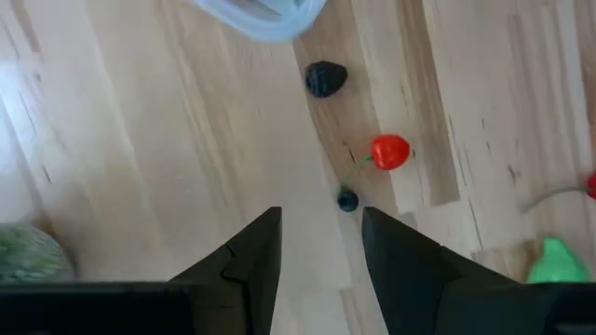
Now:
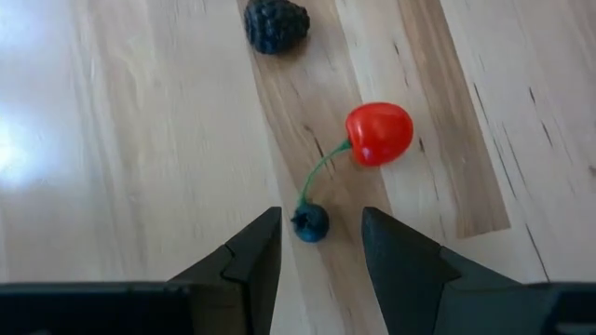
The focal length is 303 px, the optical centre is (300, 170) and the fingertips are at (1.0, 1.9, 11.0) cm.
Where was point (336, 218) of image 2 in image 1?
[361, 198]
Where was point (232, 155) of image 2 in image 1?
[296, 160]
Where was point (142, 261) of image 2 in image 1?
[242, 221]
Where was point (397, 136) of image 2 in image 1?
[400, 155]
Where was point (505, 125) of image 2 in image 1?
[465, 142]
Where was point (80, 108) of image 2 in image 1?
[191, 128]
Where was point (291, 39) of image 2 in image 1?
[336, 90]
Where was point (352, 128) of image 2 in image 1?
[374, 150]
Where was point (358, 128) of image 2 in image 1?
[377, 150]
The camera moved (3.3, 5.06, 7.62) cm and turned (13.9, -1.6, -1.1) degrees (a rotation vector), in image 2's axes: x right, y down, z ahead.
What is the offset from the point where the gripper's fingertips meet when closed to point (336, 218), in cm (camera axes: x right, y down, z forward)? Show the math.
Match in image 1: (361, 198)
Lens distortion: small
Corrected for the turn = (361, 198) rotated by (-13.9, 1.6, 1.1) degrees = (372, 277)
Disparity in y = 277 - 218 = 59 px
Pixels from centre = 277 - 170 = 107 px
Depth = (focal length · move down - pixels from centre · move ahead) / disparity = (303 · 5.06 - 107 · 7.62) / 59 = (1533.18 - 815.34) / 59 = 717.84 / 59 = 12.2 cm
Right of the camera = (x - centre x) · depth / focal length = (336 - 300) · 12.2 / 303 = 1.4 cm
Down from the camera = (y - centre y) · depth / focal length = (218 - 170) · 12.2 / 303 = 1.9 cm
From the fingertips = (right, down, depth) - fingertips = (1.4, 1.9, 12.2) - (1.0, 1.9, 11.0) = (0.4, 0.0, 1.2) cm
Between the fingers? maybe
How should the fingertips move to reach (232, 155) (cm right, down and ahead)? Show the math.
Match in image 1: (296, 160)
Lens distortion: small
Corrected for the turn = (296, 160) rotated by (-13.9, 1.6, 1.1) degrees = (304, 234)
Disparity in y = 234 - 155 = 79 px
Pixels from centre = 234 - 170 = 64 px
Depth = (focal length · move down - pixels from centre · move ahead) / disparity = (303 · 5.06 - 64 · 7.62) / 79 = (1533.18 - 487.68) / 79 = 1045.5 / 79 = 13.2 cm
Right of the camera = (x - centre x) · depth / focal length = (232 - 300) · 13.2 / 303 = -3.0 cm
Down from the camera = (y - centre y) · depth / focal length = (155 - 170) · 13.2 / 303 = -0.7 cm
From the fingertips = (right, down, depth) - fingertips = (-3.0, -0.7, 13.2) - (1.0, 1.9, 11.0) = (-4.0, -2.6, 2.2) cm
Between the fingers? no
